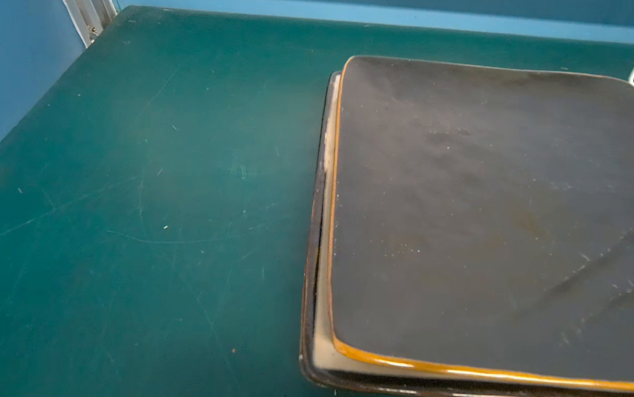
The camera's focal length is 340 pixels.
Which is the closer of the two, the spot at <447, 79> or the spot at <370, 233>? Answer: spot at <370, 233>
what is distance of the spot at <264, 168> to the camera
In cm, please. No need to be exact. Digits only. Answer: 22
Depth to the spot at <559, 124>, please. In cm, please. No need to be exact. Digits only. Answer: 20
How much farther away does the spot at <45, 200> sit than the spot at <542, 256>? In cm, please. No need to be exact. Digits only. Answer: 6
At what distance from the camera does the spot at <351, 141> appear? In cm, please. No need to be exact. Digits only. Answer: 18
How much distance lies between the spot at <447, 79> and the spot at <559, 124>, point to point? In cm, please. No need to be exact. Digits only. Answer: 7
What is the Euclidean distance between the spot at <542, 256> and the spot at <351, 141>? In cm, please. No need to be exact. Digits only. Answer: 10
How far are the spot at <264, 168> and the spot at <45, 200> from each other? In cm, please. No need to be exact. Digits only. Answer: 13
